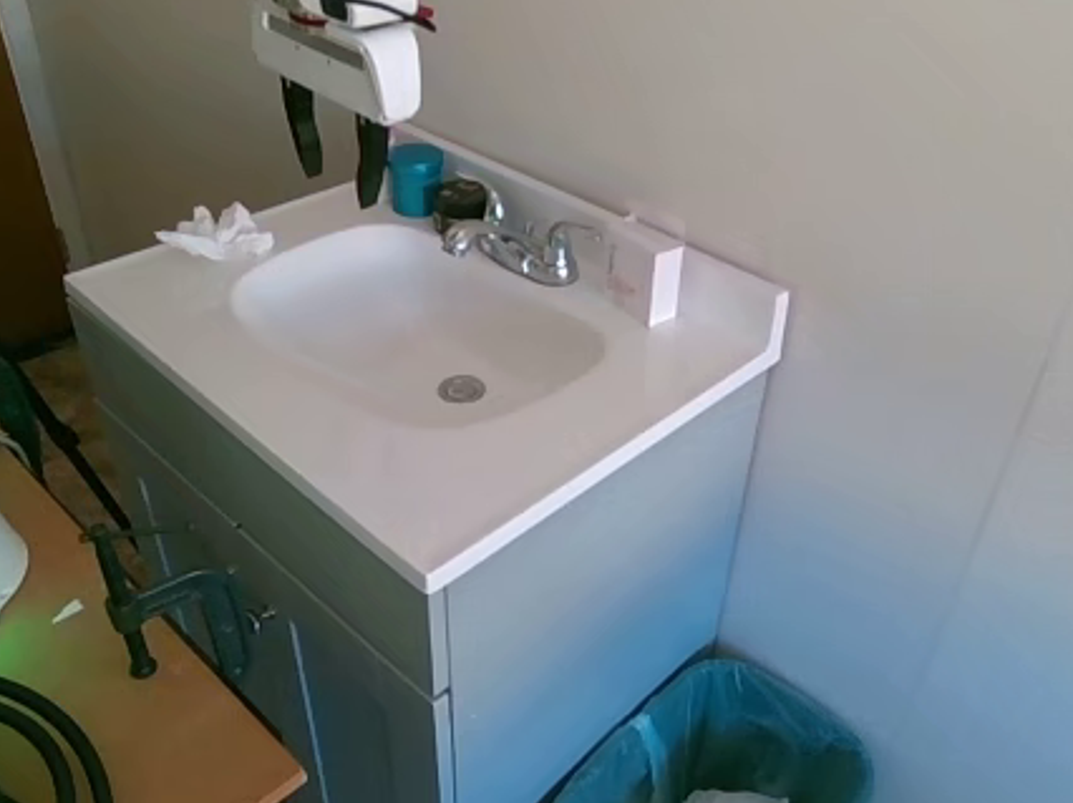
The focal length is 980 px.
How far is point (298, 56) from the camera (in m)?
0.859
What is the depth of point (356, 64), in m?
0.806
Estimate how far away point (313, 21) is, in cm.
80.9
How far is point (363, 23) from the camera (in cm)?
76.7
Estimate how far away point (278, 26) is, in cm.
86.6
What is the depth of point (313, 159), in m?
0.942
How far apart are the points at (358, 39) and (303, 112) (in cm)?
15.6
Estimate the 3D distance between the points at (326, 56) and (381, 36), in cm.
7.7
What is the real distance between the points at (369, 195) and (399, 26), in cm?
16.1
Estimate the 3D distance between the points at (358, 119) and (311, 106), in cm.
9.4
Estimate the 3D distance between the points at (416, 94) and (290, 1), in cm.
12.2
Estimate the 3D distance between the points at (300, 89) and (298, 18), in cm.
9.1
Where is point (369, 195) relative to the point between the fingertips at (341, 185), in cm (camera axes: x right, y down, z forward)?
3.3, 1.6, -3.3
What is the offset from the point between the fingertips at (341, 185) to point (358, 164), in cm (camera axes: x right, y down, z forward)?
2.8, -0.6, -5.4
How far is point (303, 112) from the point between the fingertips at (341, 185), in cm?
7.3
